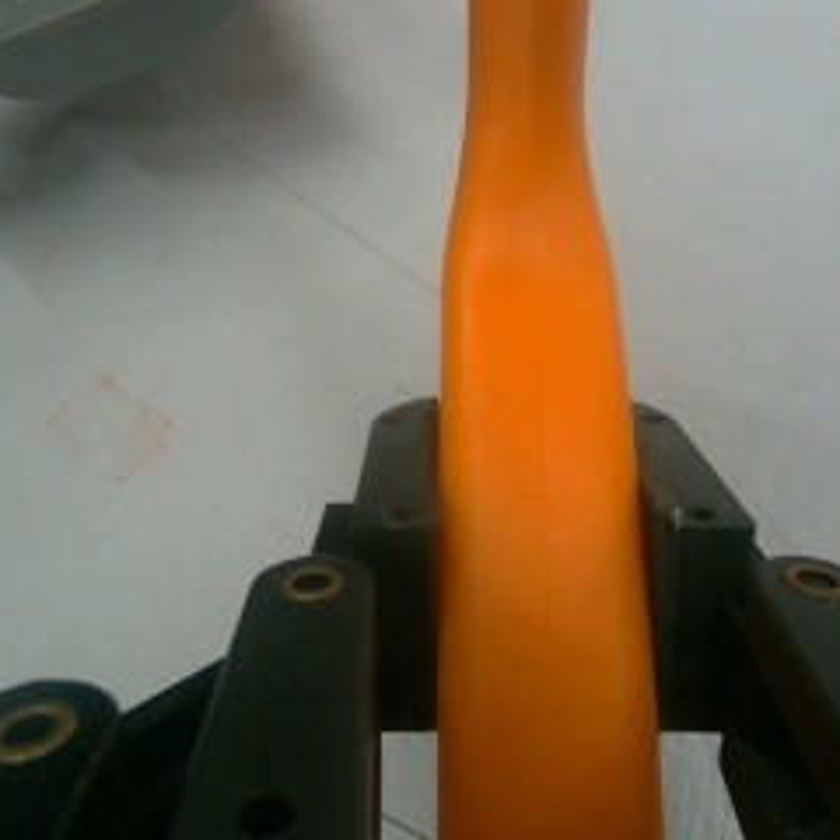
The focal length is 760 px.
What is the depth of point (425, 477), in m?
0.087
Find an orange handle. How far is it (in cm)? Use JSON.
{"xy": [547, 715], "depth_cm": 7.3}
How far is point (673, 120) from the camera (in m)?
0.244
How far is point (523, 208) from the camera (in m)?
0.100
